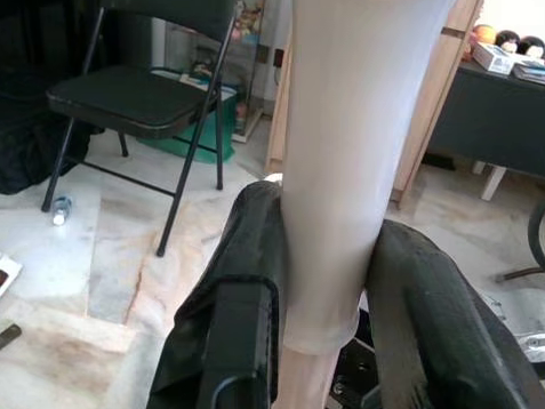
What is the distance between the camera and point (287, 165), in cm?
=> 8.5 centimetres
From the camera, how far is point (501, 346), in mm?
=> 61 millimetres
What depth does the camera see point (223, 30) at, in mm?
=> 1311 millimetres
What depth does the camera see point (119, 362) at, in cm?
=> 108.0 centimetres
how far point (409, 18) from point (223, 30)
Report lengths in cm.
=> 134.2 centimetres
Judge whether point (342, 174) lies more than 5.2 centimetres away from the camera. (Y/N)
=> Y
